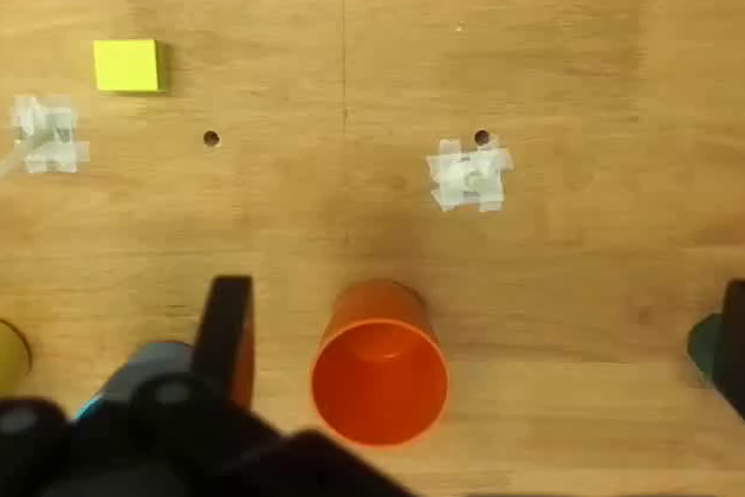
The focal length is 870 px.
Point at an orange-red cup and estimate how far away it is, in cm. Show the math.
Location: (380, 379)
Edge pixels: (322, 344), (448, 388)
Size in the image = sqrt((448 - 322)^2 + (388 - 344)^2) = 133 px
Physical size: about 8.3 cm
Distance from the camera = focal length * physical size / size in the image = 870 * 8.3 / 133 = 54.3 cm
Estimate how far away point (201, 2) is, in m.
0.496
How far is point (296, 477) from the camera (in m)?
0.091
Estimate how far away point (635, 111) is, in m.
0.498
